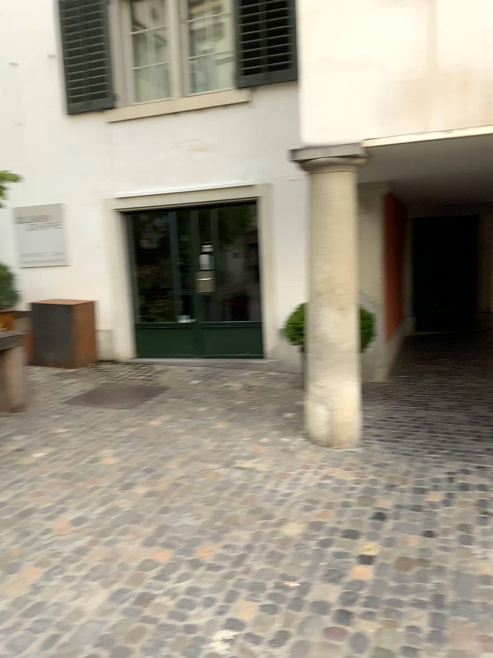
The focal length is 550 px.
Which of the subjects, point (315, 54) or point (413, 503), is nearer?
point (413, 503)

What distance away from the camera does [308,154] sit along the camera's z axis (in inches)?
154

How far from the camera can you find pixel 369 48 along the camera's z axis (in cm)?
376

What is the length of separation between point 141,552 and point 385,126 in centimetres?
310

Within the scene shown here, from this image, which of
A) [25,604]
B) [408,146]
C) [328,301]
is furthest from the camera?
[328,301]

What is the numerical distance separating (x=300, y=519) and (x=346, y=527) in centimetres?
26

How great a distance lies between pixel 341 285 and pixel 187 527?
80.7 inches

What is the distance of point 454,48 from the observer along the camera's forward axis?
358cm

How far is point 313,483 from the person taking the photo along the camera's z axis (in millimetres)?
3541

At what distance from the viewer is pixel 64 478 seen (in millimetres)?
3623

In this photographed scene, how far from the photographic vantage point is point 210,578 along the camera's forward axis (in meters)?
2.53

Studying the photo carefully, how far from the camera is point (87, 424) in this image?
15.4ft

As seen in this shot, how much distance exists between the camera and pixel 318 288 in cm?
409

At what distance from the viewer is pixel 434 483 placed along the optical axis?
3496 millimetres

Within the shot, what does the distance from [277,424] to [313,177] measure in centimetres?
205

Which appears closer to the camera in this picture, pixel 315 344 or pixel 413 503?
pixel 413 503

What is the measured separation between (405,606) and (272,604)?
564 millimetres

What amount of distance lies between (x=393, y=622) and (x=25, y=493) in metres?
2.31

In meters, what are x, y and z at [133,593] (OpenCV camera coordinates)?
(-0.50, 1.18, 2.42)

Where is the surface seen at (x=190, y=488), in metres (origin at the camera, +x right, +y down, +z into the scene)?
(-0.36, 1.02, 3.46)

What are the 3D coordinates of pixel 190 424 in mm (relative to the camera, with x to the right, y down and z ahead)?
(-491, 827, 4676)

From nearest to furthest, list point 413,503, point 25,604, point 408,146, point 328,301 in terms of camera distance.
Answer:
point 25,604
point 413,503
point 408,146
point 328,301
